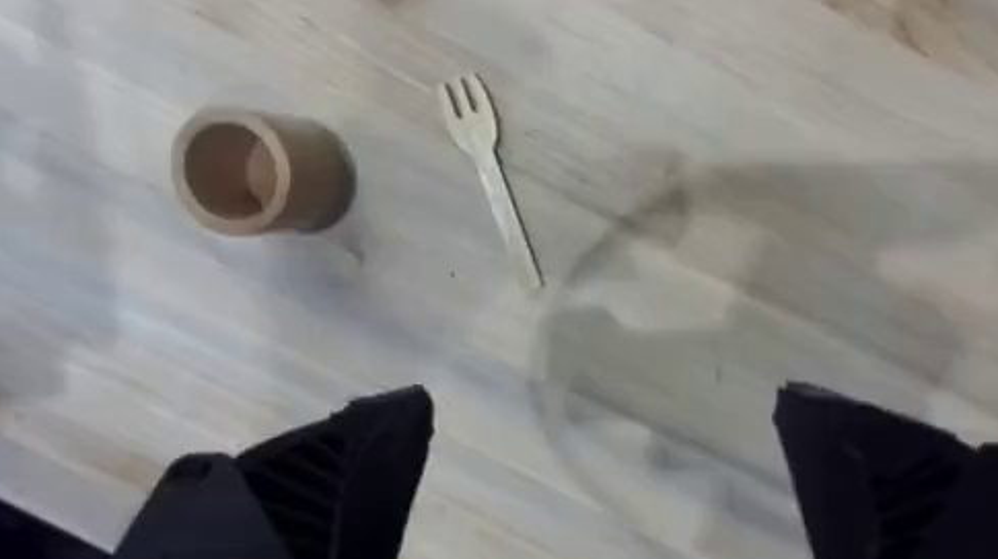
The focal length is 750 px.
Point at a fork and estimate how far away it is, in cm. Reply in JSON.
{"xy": [464, 97], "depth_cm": 37.6}
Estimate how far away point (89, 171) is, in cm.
40.5
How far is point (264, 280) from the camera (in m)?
0.409
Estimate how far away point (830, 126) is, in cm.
36.8
